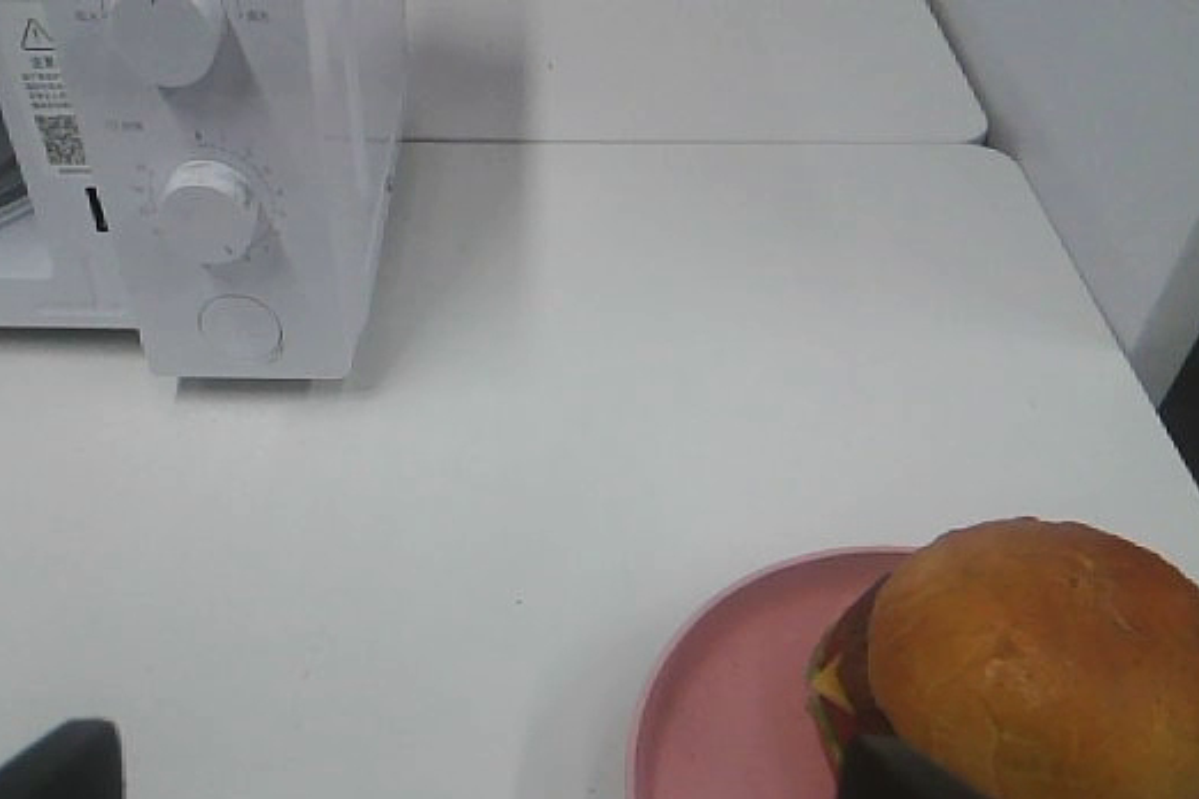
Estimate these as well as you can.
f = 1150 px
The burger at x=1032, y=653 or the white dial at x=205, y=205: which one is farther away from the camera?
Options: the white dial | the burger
the white dial
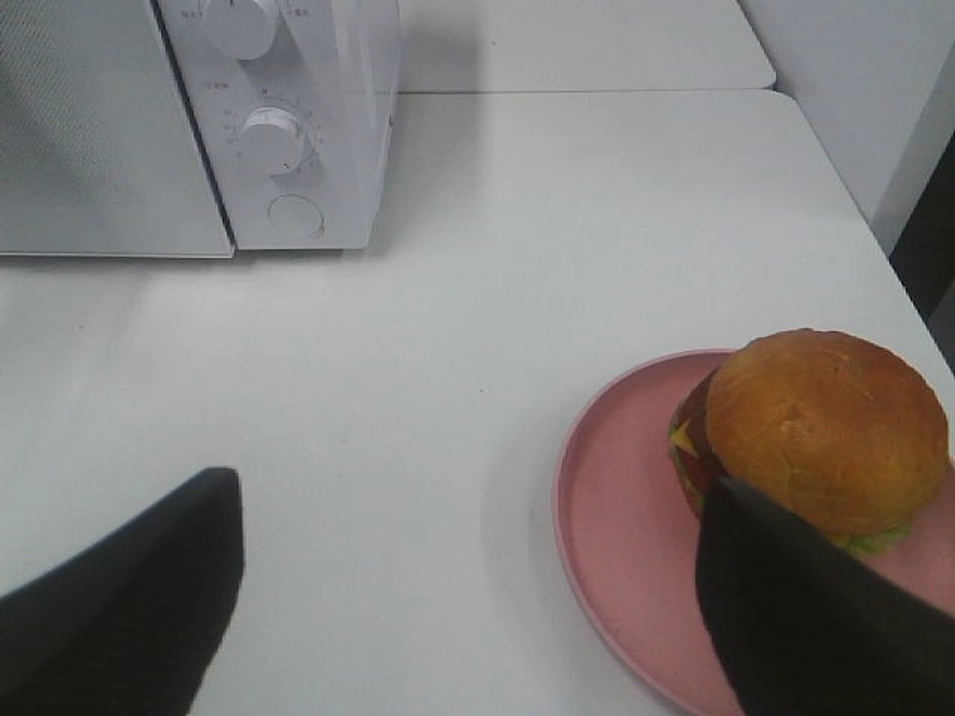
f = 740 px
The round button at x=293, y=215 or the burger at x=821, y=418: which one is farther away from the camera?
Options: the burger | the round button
the round button
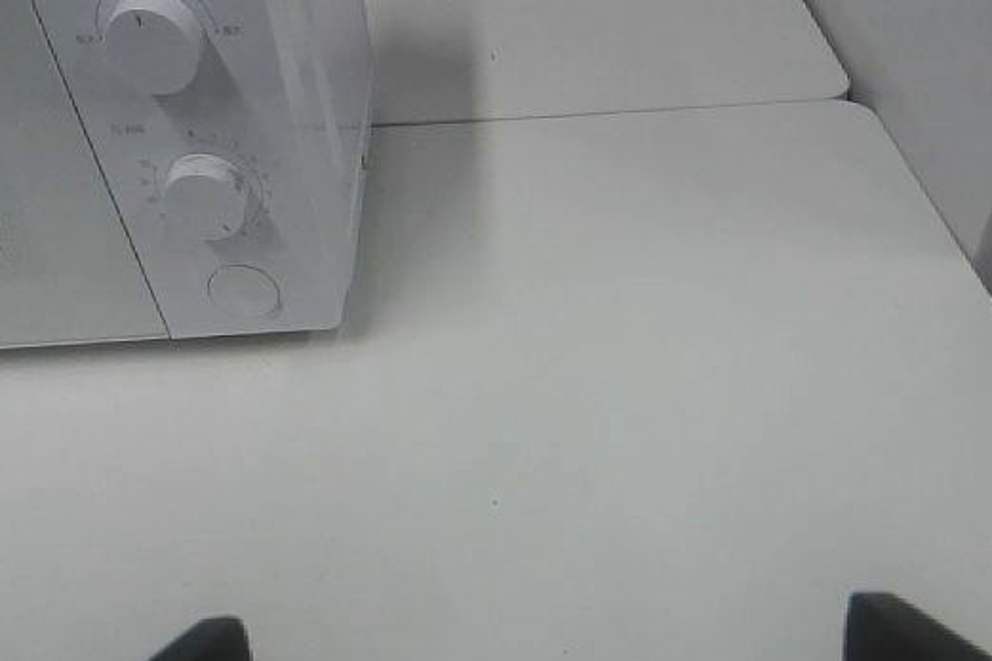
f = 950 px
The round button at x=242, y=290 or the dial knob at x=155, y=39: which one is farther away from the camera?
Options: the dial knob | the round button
the round button
